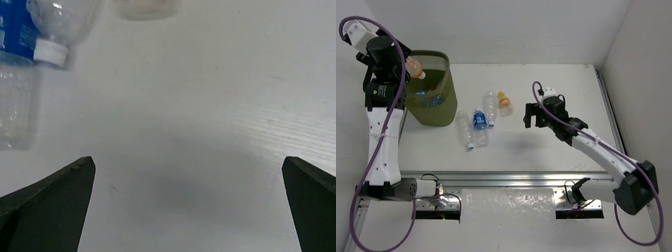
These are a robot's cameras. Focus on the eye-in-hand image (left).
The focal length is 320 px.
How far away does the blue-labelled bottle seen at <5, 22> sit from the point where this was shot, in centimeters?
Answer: approximately 32.3 centimeters
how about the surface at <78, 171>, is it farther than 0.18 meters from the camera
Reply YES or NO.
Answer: NO
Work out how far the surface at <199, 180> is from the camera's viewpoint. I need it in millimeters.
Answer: approximately 322 millimeters
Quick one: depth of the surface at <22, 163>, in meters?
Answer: approximately 0.372 meters
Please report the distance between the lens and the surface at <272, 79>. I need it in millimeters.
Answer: approximately 311 millimeters
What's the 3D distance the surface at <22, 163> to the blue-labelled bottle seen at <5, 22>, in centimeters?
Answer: approximately 15.4 centimeters
